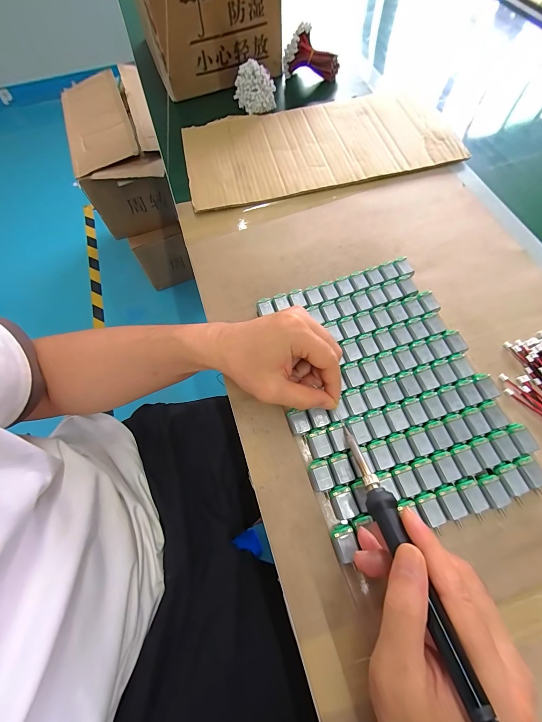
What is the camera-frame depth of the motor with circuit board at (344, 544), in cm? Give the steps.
Opposite edges: (339, 524), (350, 564)
Real size across the view ≈ 3.6 cm
Apparent size = √((350 − 339)² + (564 − 524)²) = 41 px
Focal length ≈ 300 px
Distance = focal length × real size / apparent size = 300 × 3.6 / 41 = 26.3 cm
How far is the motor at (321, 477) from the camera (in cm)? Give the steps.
Opposite edges: (315, 460), (326, 492)
Real size across the view ≈ 3.1 cm
Apparent size = √((326 − 315)² + (492 − 460)²) = 34 px
Distance = focal length × real size / apparent size = 300 × 3.1 / 34 = 27.4 cm
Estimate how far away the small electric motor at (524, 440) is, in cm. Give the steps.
Opposite edges: (513, 423), (531, 453)
Real size across the view ≈ 3.3 cm
Apparent size = √((531 − 513)² + (453 − 423)²) = 35 px
Distance = focal length × real size / apparent size = 300 × 3.3 / 35 = 28.3 cm
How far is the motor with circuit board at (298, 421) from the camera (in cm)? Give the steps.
Opposite edges: (294, 409), (302, 435)
Real size across the view ≈ 2.7 cm
Apparent size = √((302 − 294)² + (435 − 409)²) = 27 px
Distance = focal length × real size / apparent size = 300 × 2.7 / 27 = 30.0 cm
